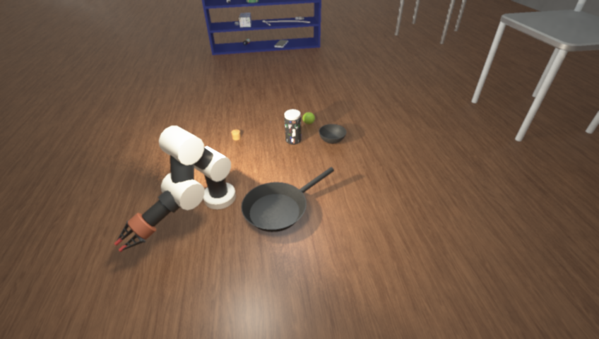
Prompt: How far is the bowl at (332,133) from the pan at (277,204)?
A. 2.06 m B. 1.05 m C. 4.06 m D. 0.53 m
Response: D. 0.53 m

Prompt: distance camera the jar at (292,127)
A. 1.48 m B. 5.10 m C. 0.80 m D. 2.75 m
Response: A. 1.48 m

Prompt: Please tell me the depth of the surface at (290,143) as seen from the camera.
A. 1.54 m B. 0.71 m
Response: A. 1.54 m

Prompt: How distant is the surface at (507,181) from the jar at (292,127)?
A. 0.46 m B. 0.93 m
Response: B. 0.93 m

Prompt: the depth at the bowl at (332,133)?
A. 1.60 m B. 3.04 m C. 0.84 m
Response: A. 1.60 m

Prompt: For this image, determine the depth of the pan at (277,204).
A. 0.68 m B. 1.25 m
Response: B. 1.25 m

